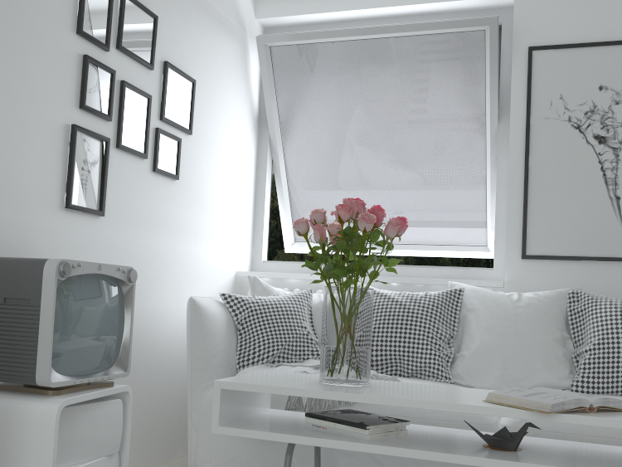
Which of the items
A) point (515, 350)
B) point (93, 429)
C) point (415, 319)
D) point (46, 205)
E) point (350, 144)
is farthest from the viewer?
point (350, 144)

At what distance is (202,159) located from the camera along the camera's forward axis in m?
3.66

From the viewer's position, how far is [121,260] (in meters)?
2.96

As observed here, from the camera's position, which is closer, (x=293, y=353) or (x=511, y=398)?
(x=511, y=398)

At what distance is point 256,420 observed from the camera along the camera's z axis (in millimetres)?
2368

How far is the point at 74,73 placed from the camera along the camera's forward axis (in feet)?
8.68

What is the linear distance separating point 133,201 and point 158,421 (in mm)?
1010

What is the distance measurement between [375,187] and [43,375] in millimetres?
2722

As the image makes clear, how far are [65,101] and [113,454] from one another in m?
1.24

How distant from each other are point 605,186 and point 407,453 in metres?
2.13

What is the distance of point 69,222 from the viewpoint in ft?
8.61

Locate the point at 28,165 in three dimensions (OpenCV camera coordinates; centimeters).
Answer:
(-94, -23, 241)

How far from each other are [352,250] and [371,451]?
60 centimetres

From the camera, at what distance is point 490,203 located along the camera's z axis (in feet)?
13.6

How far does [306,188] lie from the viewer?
4453 mm

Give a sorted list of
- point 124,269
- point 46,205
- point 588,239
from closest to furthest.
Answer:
point 124,269 → point 46,205 → point 588,239

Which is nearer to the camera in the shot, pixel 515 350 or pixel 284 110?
pixel 515 350

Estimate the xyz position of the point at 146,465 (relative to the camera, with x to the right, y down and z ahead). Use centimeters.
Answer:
(-72, 102, 317)

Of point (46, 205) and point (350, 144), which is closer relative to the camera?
point (46, 205)

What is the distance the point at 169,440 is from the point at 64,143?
4.97 feet

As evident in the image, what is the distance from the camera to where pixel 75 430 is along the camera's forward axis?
6.74 feet

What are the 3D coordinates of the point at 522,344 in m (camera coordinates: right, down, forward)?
(0.88, 0.47, 3.12)

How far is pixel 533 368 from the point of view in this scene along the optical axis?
3062 mm
